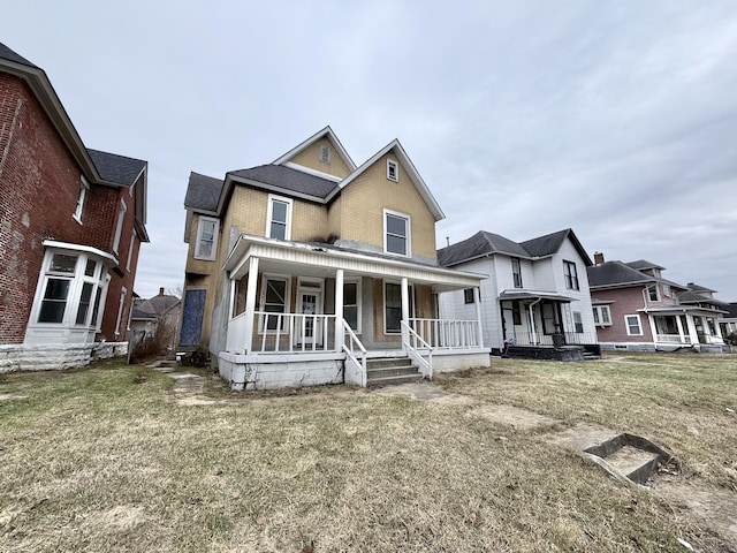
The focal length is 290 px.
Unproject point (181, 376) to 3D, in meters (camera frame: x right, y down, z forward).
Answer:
(-5.59, 2.98, 8.59)

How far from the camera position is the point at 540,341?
1889cm

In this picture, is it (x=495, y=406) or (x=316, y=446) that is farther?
(x=495, y=406)

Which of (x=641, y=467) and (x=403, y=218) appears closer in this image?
(x=641, y=467)

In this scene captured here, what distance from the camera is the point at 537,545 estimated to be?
6.12ft

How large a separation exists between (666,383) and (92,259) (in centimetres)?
1844

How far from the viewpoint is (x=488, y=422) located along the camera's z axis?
4352 millimetres

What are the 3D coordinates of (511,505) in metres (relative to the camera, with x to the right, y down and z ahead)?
(1.15, 1.83, 2.30)

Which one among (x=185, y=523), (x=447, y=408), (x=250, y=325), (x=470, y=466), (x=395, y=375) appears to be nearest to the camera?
(x=185, y=523)

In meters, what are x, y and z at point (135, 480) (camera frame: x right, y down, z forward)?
(-2.06, 1.80, 2.54)

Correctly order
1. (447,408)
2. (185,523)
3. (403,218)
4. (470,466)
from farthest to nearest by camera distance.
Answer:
(403,218) → (447,408) → (470,466) → (185,523)

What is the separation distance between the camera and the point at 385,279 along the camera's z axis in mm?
10266

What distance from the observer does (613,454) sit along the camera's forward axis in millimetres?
3490

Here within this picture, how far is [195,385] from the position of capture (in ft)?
23.0

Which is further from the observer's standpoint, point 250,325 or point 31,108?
point 31,108

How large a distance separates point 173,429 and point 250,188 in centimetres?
844

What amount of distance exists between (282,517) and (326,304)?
26.9 feet

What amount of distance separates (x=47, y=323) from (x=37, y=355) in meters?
0.99

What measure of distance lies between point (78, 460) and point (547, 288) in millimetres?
22427

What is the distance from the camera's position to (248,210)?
10.2 m

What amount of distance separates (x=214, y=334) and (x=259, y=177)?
6075 mm

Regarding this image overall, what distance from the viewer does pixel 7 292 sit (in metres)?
7.78

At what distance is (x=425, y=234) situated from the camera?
12.7 meters
